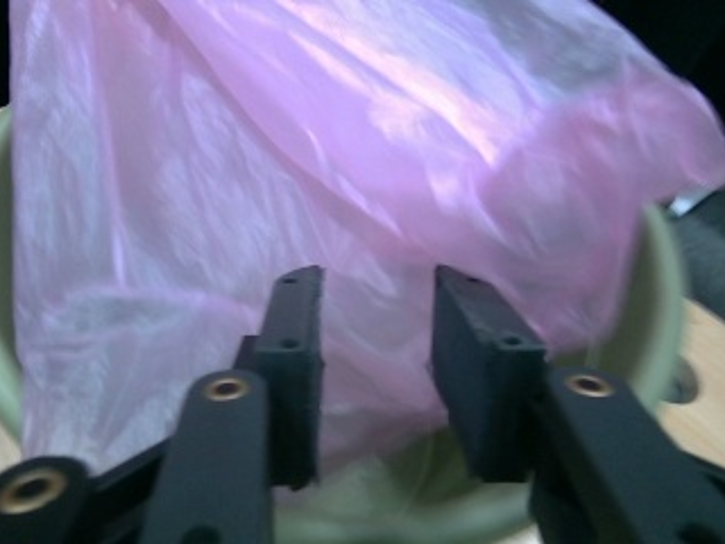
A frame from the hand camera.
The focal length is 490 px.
Q1. Is the point at (680, 207) nearer to the camera than the point at (517, 343), or the other way round? Tell me briefly.
A1. Pretty sure it's the point at (517, 343).

Q2. From where this photo was taken, how far away is the point at (513, 461)? No need to be exact. Tell me briefly.
A2. Roughly 3 inches.

Q3. Report the depth value at the point at (660, 39). No need to be exact. Tell me briefly.
A3. Maybe 58 inches.

Q4. Tell me: the point at (529, 391) or the point at (463, 255), which is nearer the camera? Tell me briefly.
A4. The point at (529, 391) is nearer.

